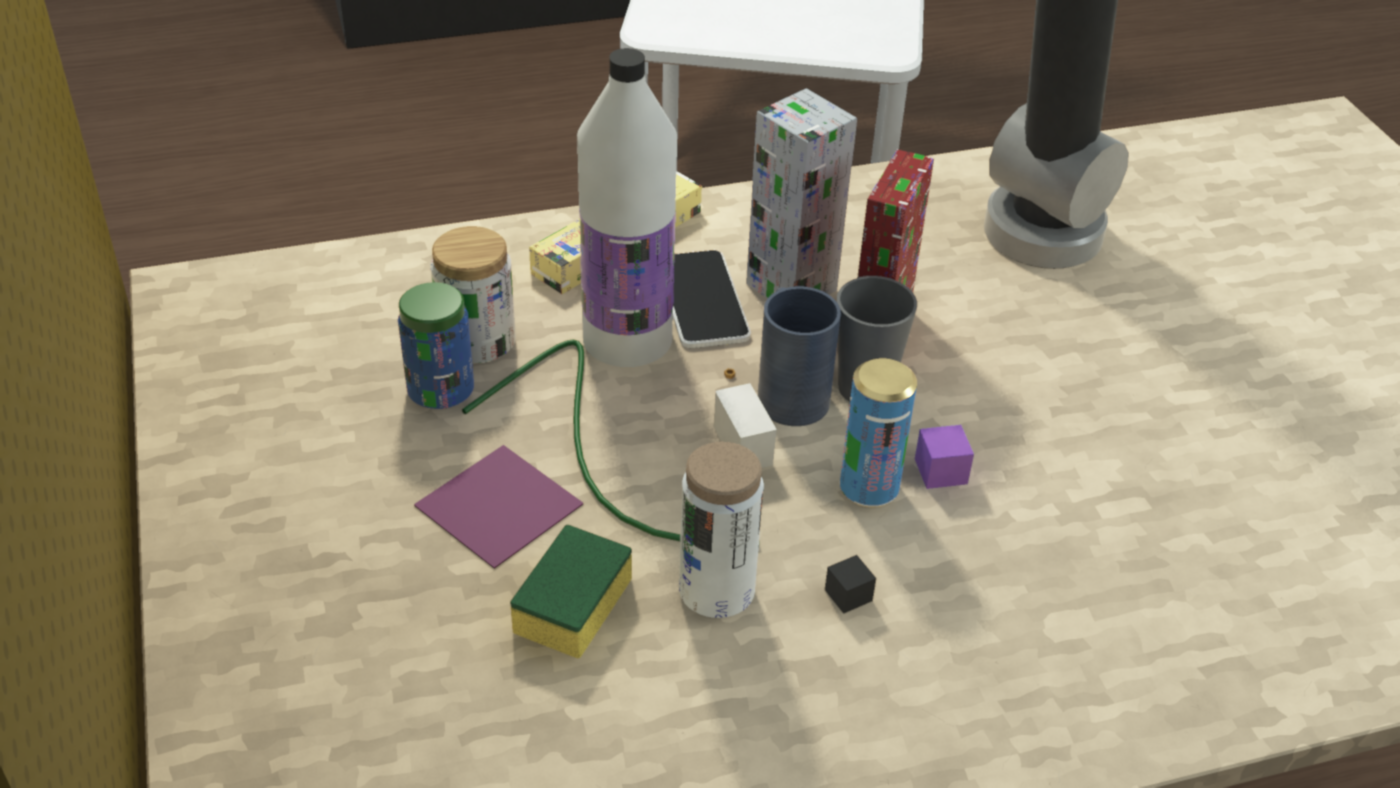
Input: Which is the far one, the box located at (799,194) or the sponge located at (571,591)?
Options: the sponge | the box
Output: the box
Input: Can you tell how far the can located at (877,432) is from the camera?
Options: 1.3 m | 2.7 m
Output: 1.3 m
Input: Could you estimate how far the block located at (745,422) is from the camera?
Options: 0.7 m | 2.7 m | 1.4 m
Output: 1.4 m
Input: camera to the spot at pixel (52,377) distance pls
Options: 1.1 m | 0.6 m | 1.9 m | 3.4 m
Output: 1.1 m
